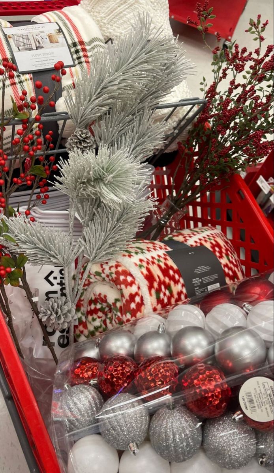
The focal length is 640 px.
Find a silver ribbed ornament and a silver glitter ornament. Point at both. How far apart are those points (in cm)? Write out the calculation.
Silver ribbed ornament: pixel (123, 421), depth ≈ 78.8 cm
Silver glitter ornament: pixel (229, 442), depth ≈ 77.7 cm
Gap in the image plane ≈ 13.0 cm
Depth gap = 78.8 - 77.7 = 1.1 cm
Distance = sqrt(gap in the image plane^2 + depth gap^2) = sqrt(13.0^2 + 1.1^2) = 13.0 cm
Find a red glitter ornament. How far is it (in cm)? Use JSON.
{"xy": [206, 390], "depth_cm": 78.3}
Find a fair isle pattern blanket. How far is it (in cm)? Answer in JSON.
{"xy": [144, 280], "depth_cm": 102.0}
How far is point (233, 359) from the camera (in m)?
0.793
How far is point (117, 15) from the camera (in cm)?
115.7
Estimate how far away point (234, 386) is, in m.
0.792
